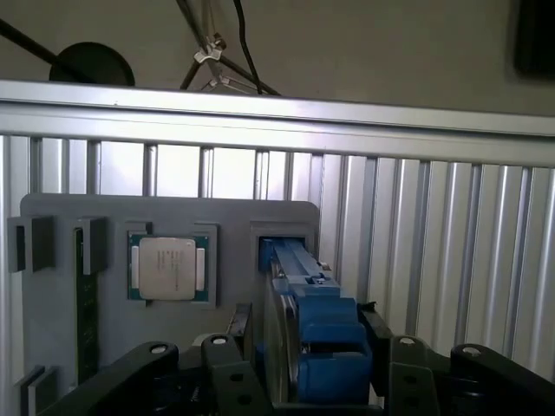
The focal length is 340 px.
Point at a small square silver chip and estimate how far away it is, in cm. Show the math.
Position in the image: (166, 257)
Edges: (167, 237), (167, 299)
Apparent size = 299 − 237 = 62 px
Real size ≈ 4.2 cm
Depth = focal length × real size ÷ apparent size = 340 × 4.2 ÷ 62 = 23.0 cm
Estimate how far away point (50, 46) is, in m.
1.032
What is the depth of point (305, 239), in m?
0.232
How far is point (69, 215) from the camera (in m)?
0.232
